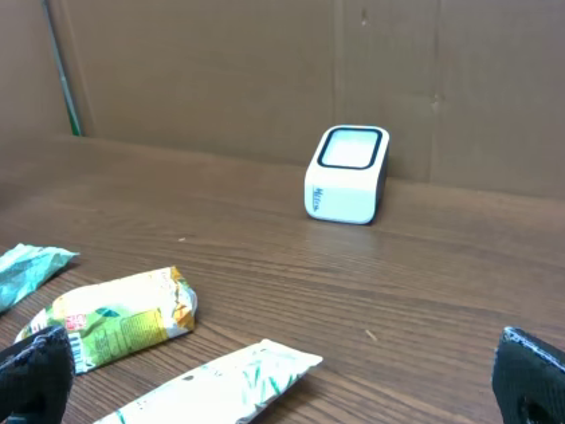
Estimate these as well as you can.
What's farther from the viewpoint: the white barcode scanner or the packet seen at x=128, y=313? I'd go with the white barcode scanner.
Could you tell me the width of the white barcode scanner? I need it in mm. Close to 95 mm.
